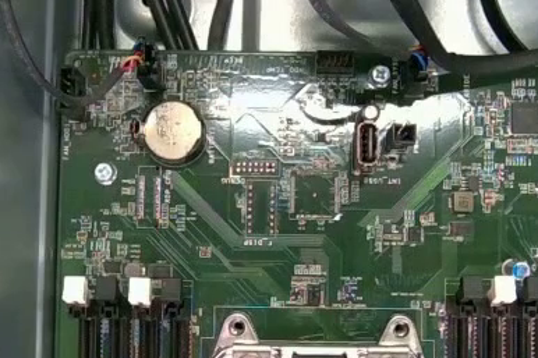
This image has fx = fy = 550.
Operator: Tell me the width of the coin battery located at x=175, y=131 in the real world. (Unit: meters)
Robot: 0.020 meters.
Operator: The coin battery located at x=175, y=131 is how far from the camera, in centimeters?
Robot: 18.5 centimeters.
